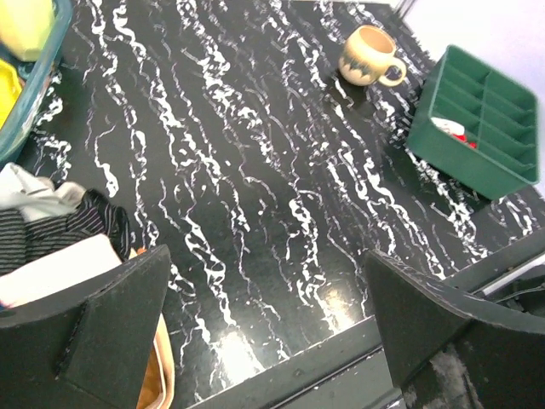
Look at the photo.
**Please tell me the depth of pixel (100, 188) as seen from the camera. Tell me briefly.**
Roughly 44.0 cm from the viewpoint.

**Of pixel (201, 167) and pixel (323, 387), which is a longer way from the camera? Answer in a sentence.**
That's pixel (201, 167).

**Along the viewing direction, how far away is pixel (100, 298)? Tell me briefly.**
Estimated at 8.7 cm.

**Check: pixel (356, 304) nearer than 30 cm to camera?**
No.

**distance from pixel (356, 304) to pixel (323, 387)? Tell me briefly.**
Best guess: 12.0 cm.

